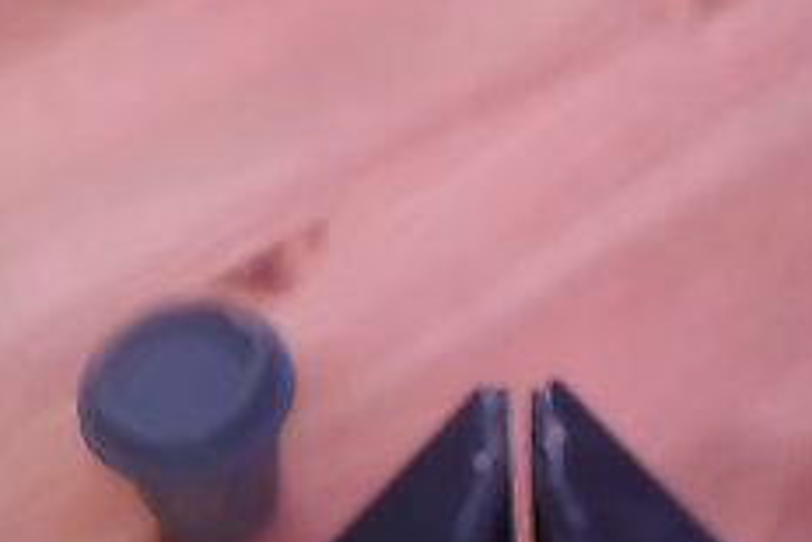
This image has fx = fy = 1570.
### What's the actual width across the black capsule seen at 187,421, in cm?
~3.3 centimeters.

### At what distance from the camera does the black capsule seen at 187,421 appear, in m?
~0.257 meters.

